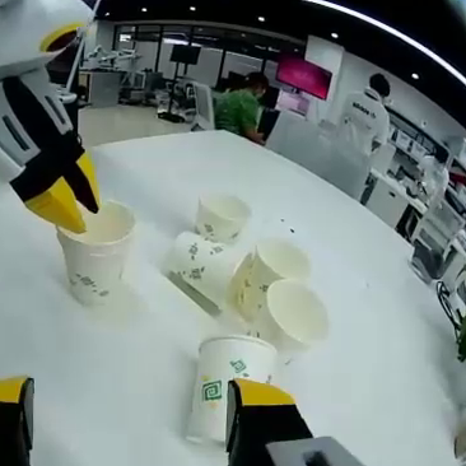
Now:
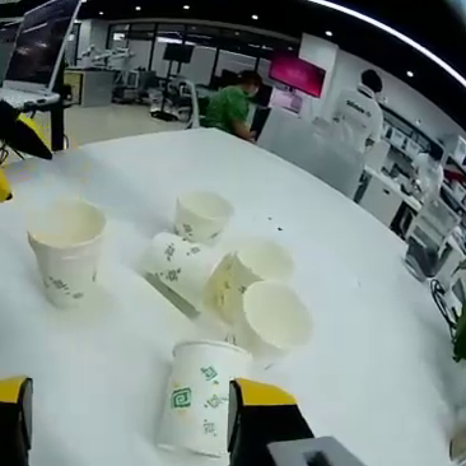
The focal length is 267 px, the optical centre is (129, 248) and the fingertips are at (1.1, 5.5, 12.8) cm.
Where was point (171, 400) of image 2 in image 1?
[201, 393]
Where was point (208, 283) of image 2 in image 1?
[231, 281]
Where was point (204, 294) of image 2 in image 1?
[227, 292]
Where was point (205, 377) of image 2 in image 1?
[235, 370]
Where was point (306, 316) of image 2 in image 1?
[323, 313]
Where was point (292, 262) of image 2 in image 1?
[308, 262]
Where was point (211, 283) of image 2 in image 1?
[234, 281]
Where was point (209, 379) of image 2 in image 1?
[239, 372]
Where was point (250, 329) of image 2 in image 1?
[274, 324]
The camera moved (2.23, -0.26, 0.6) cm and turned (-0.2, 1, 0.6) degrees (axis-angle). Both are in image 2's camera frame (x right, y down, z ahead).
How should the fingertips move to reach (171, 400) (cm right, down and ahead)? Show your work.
Match in image 1: (201, 393)
Lens distortion: too large to triangulate
Estimated depth ≈ 17.2 cm
Right of the camera ≈ 3.1 cm
Down from the camera ≈ 11.2 cm
From the fingertips = (right, down, depth) − fingertips = (3.1, 11.2, 17.2) − (1.1, 5.5, 12.8) = (2.0, 5.7, 4.4) cm
Between the fingers? no
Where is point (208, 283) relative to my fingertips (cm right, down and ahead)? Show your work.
Match in image 1: (231, 281)
Lens distortion: too large to triangulate
Estimated depth ≈ 25.6 cm
Right of the camera ≈ 7.8 cm
Down from the camera ≈ 3.5 cm
From the fingertips = (right, down, depth) − fingertips = (7.8, 3.5, 25.6) − (1.1, 5.5, 12.8) = (6.7, -2.0, 12.8) cm
Between the fingers? no
